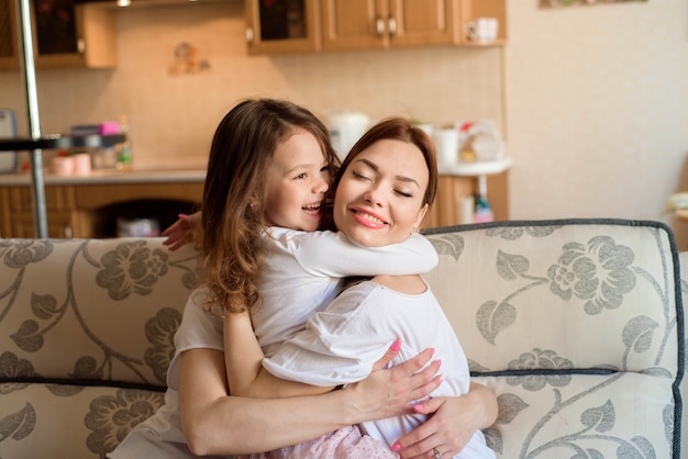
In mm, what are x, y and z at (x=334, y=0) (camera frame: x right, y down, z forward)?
(-45, -1110, 4363)

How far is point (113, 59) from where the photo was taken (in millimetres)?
5043

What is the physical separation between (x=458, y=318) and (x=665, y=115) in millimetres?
3036

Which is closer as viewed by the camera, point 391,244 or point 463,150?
point 391,244

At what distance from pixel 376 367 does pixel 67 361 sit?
795 millimetres

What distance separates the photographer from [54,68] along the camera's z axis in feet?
16.8

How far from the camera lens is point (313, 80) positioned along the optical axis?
4.78 metres

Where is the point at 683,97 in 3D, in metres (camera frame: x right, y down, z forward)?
(1.63, -0.64, 4.34)

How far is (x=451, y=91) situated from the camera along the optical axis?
4.60 m

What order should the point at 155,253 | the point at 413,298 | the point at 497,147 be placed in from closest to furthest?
the point at 413,298 → the point at 155,253 → the point at 497,147

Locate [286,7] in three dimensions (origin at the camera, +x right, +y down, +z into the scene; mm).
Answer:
(-285, -1100, 4453)

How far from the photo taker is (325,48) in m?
4.43

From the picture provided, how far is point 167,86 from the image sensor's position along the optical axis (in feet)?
16.4

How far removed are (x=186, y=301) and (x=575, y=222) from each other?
2.63 feet

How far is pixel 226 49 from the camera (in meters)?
4.91

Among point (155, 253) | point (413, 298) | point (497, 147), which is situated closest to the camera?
point (413, 298)

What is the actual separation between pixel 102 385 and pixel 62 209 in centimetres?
280

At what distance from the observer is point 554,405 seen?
1.65 meters

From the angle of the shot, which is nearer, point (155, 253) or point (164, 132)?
point (155, 253)

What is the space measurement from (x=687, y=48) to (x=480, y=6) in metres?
1.01

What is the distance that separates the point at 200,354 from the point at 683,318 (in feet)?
2.90

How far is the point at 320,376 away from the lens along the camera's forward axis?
4.58 ft
